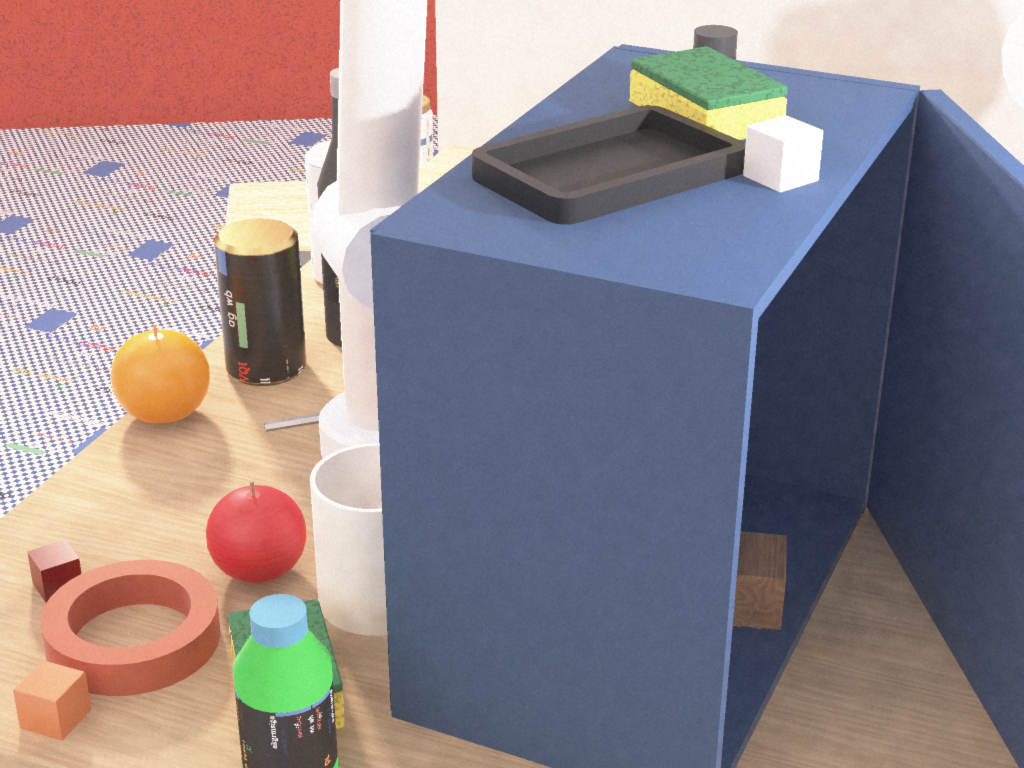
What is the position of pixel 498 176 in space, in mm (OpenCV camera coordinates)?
(-7, -109, 872)

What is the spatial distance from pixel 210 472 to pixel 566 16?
70.0 centimetres

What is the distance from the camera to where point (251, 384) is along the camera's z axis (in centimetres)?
133.3

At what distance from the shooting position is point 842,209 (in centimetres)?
107.9

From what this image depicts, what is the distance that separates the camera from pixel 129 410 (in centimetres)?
125.9

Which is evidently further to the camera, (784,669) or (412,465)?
(784,669)

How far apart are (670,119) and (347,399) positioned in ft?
1.241

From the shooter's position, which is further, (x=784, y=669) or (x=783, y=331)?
(x=783, y=331)

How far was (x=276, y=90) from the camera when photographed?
4.428 meters

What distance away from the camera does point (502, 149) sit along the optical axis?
0.899m

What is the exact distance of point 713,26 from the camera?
3.758ft

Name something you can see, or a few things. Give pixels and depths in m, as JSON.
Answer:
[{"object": "block", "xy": [760, 581], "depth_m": 1.024}, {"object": "can", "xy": [261, 301], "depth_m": 1.294}]

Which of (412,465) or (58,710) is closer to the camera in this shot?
(412,465)

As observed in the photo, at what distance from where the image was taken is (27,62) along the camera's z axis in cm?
432.0

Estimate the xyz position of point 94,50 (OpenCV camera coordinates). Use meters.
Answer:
(-1.092, -0.872, 4.324)

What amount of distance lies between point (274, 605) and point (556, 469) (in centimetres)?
17.2

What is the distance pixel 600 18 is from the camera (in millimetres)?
1675

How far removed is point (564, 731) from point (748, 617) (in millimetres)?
169
